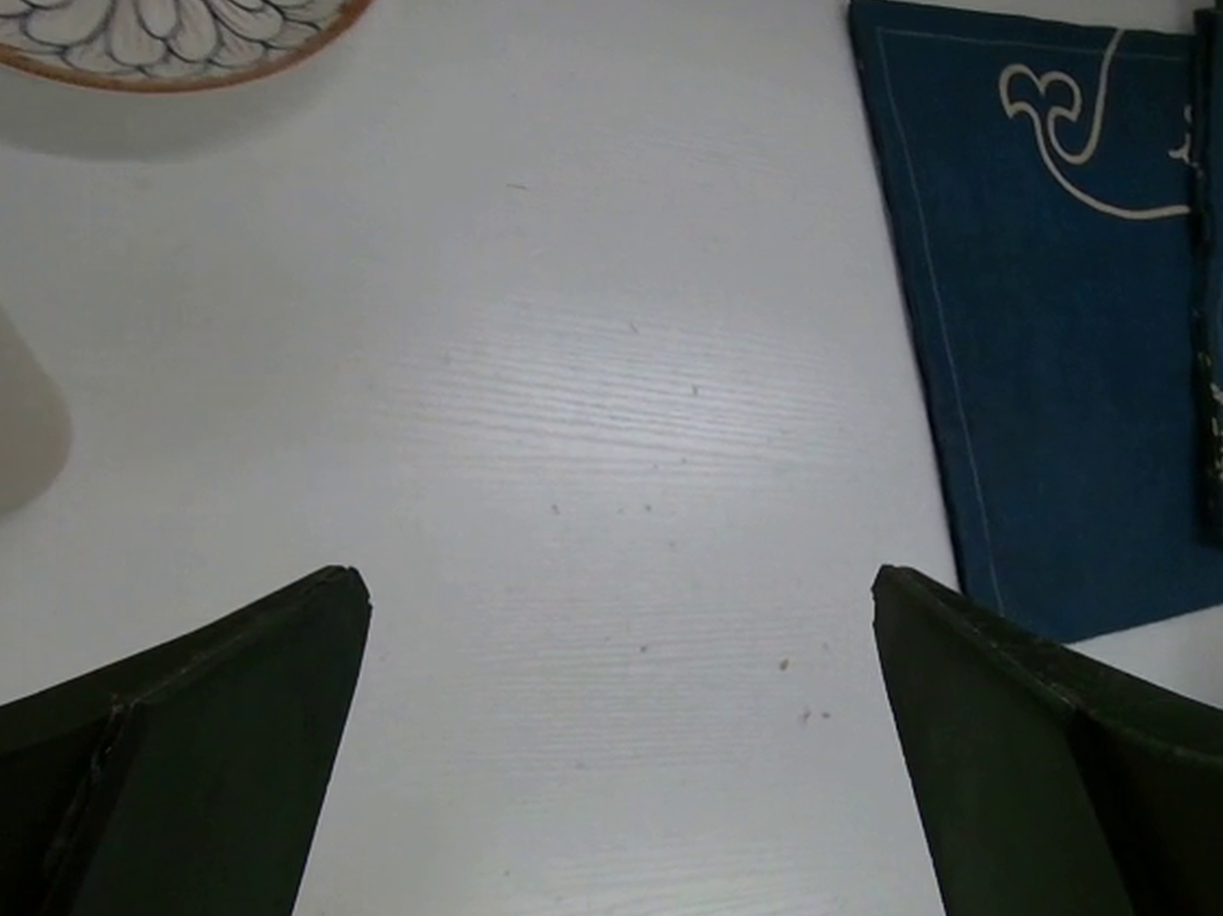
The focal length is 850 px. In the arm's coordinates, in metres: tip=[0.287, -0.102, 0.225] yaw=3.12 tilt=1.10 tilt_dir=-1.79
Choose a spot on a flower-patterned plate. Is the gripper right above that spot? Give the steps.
Flower-patterned plate: pixel (133, 24)
Spot straight below the gripper: (456, 618)
Error right in the picture ≈ -0.136 m
Error up in the picture ≈ 0.234 m
Picture right, in the arm's axes = (cos(yaw), sin(yaw)) = (cos(3.12), sin(3.12)) = (-1.000, 0.022)
Picture up, in the arm's axes = (-sin(yaw), cos(yaw)) = (-0.022, -1.000)
Move = error right · picture right + error up · picture up = -0.136 · (-1.000, 0.022) + 0.234 · (-0.022, -1.000) = (0.131, -0.237) m
Goal = tip + move = (0.287, -0.102) + (0.131, -0.237) = (0.418, -0.339) m
Length of the move = √(0.131² + (-0.237)²) = 0.271 m
Lined up (within 0.02 m)? 0.271 ≥ 0.02, so no
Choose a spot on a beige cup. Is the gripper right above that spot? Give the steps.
Beige cup: pixel (11, 429)
Spot straight below the gripper: (456, 618)
Error right in the picture ≈ -0.138 m
Error up in the picture ≈ 0.051 m
Picture right, in the arm's axes = (cos(yaw), sin(yaw)) = (cos(3.12), sin(3.12)) = (-1.000, 0.022)
Picture up, in the arm's axes = (-sin(yaw), cos(yaw)) = (-0.022, -1.000)
Move = error right · picture right + error up · picture up = -0.138 · (-1.000, 0.022) + 0.051 · (-0.022, -1.000) = (0.137, -0.054) m
Goal = tip + move = (0.287, -0.102) + (0.137, -0.054) = (0.424, -0.156) m
Length of the move = √(0.137² + (-0.054)²) = 0.147 m
Lined up (within 0.02 m)? 0.147 ≥ 0.02, so no
